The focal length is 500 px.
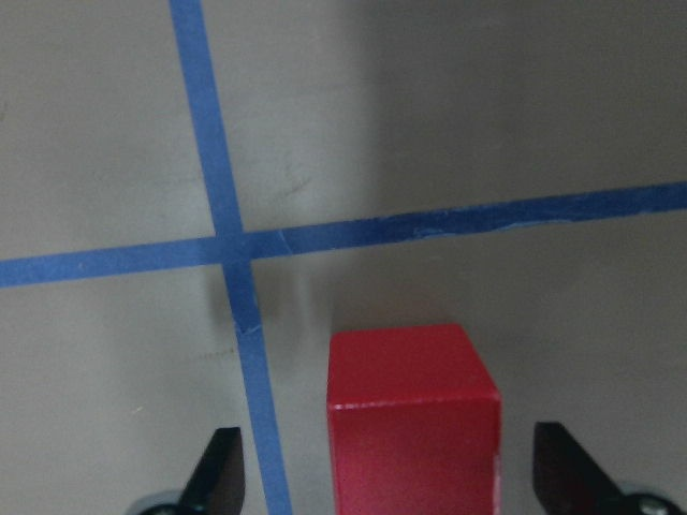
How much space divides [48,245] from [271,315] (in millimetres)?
82

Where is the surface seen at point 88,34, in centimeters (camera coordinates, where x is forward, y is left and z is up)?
(15.9, 8.2, 7.2)

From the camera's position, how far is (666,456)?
0.668 ft

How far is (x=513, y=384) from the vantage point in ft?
0.635

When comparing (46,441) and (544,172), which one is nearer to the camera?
(544,172)

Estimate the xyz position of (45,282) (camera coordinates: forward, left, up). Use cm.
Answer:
(18.0, 10.9, -0.8)

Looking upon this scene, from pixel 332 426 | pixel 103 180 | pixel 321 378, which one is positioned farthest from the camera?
pixel 321 378

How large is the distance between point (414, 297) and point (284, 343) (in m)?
0.052

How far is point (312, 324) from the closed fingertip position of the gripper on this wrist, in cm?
4.9

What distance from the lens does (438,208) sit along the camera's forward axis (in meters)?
0.174

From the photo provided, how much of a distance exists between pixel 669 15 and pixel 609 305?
3.91 inches

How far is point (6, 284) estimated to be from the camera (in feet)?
0.590

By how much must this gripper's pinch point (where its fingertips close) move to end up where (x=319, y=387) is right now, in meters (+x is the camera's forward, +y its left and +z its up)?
(0.033, 0.023, 0.008)

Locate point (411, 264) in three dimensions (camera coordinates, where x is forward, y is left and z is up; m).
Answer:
(0.180, -0.024, -0.002)

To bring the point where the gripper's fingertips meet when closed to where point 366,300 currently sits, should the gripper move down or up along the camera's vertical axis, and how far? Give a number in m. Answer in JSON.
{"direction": "up", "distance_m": 0.042}

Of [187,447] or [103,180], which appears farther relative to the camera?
[187,447]

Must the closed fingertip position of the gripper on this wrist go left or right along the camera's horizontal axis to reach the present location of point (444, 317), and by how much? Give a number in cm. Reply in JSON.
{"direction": "right", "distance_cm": 2.4}

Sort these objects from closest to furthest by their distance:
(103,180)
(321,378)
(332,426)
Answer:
(332,426), (103,180), (321,378)

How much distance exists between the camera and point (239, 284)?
0.181 metres

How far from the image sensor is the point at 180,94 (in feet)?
0.538

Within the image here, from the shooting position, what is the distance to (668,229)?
178 millimetres

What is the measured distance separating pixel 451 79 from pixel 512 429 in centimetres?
13.6

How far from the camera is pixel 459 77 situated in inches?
6.43

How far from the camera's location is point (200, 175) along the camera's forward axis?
0.171 meters

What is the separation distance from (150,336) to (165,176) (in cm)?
6.0

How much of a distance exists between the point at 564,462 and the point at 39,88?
195 mm

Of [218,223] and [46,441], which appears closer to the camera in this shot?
[218,223]
